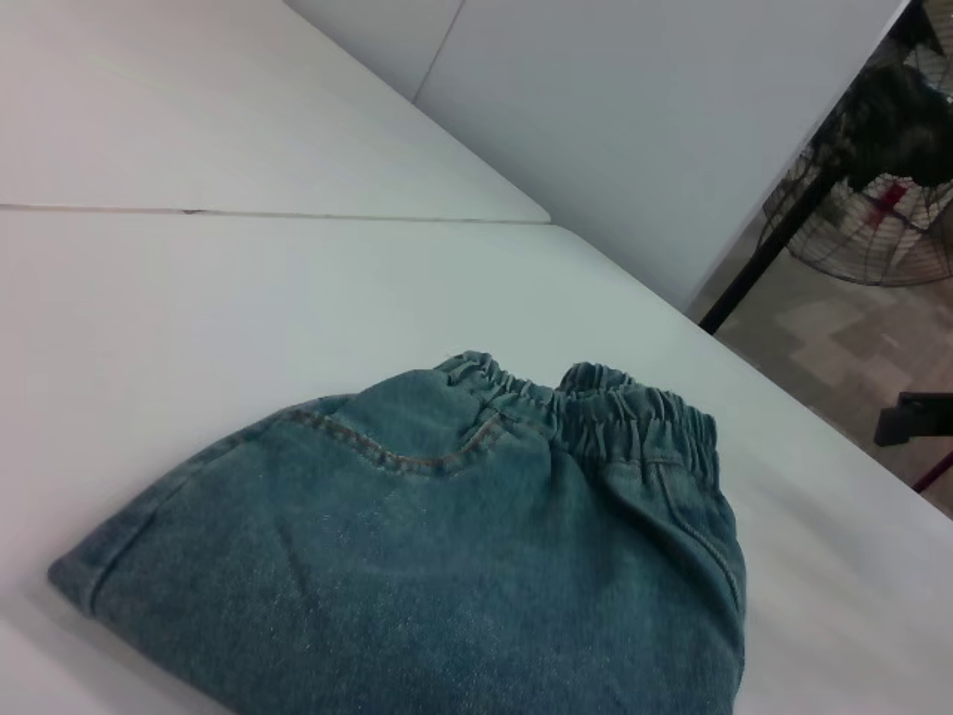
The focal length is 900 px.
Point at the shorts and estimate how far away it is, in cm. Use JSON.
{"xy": [434, 566], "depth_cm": 30.6}
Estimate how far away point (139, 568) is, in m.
0.269
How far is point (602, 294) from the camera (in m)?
0.779
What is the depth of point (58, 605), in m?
0.264
